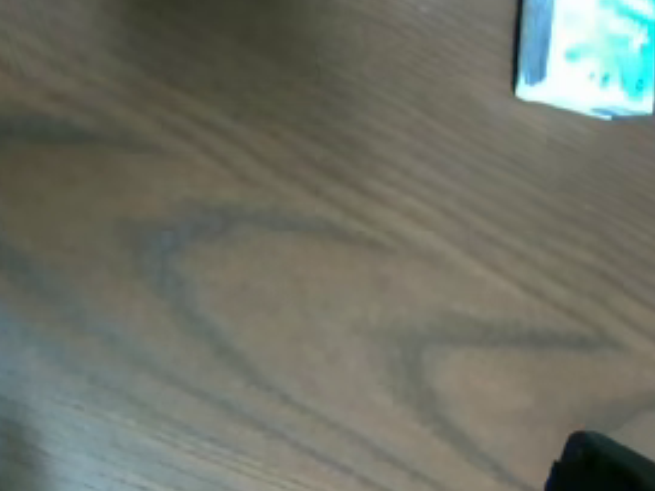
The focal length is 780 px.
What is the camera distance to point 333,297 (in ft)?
1.020

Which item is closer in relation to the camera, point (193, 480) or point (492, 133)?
point (193, 480)

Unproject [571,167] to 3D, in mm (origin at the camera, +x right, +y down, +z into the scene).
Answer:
(102, -34, 363)

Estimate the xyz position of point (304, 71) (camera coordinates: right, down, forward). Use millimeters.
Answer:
(-10, -68, 307)

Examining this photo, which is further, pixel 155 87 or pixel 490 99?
pixel 490 99

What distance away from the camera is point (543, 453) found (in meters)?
0.353

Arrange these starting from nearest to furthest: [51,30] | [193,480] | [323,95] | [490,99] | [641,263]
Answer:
[51,30]
[193,480]
[323,95]
[490,99]
[641,263]

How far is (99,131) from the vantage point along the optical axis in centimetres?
27.1

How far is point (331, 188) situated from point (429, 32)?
0.080 meters

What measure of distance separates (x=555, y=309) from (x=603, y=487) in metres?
0.272

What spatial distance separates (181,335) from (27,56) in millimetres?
115

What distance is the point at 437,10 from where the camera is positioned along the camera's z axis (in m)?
0.334

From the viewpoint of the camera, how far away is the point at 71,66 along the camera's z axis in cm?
26.6

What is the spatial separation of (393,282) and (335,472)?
0.252 feet

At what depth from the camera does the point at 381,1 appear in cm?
32.3

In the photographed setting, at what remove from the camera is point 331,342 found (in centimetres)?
31.1

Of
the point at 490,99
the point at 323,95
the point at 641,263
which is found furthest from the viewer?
the point at 641,263

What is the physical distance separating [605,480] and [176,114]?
0.221 m

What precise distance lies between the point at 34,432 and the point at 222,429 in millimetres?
69

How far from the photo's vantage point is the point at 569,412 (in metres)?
0.360

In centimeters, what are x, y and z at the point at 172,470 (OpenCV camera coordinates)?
(-5.6, 8.1, 28.2)

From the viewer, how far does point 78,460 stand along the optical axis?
0.266 meters
